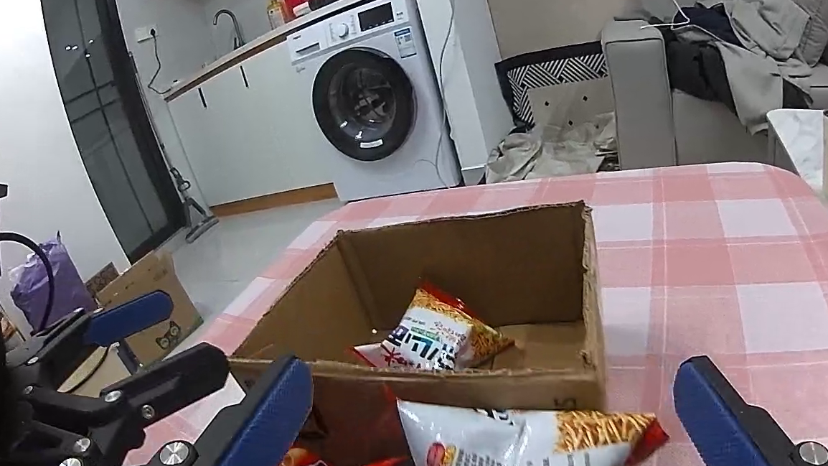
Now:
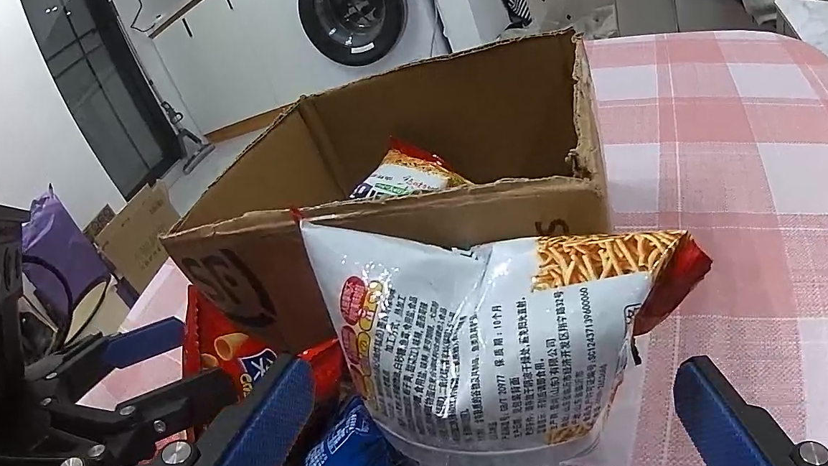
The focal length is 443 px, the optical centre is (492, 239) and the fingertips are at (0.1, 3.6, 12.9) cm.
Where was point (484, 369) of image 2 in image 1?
out of view
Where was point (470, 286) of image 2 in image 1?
[510, 445]
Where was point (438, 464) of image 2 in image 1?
out of view
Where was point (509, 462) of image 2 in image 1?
out of view
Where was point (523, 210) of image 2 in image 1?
[546, 390]
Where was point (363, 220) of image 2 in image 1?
[430, 390]
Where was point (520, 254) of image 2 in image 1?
[545, 426]
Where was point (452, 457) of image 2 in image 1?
out of view
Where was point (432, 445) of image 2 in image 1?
out of view
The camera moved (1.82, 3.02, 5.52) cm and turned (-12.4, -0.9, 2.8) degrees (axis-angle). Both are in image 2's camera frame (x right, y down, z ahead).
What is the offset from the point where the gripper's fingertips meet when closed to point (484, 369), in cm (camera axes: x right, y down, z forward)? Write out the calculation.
In image 1: out of view, so can't triangulate
Depth by eye ≈ 9.9 cm
Right of the camera = (x - centre x) * depth / focal length = (484 - 492) * 9.9 / 443 = -0.2 cm
Down from the camera = (y - centre y) * depth / focal length = (369 - 239) * 9.9 / 443 = 2.9 cm
Offset = (right, down, depth) - fingertips = (-0.2, 2.9, 9.9) - (0.1, 3.6, 12.9) = (-0.3, -0.7, -3.0) cm
If I closed now, would that point be between the fingertips? maybe
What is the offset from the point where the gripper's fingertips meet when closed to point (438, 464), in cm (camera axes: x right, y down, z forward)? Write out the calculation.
In image 1: out of view, so can't triangulate
Depth by eye ≈ 11.5 cm
Right of the camera ≈ -1.6 cm
Down from the camera ≈ 6.5 cm
Offset = (right, down, depth) - fingertips = (-1.6, 6.5, 11.5) - (0.1, 3.6, 12.9) = (-1.7, 2.9, -1.4) cm
If I closed now, would that point be between the fingertips? no
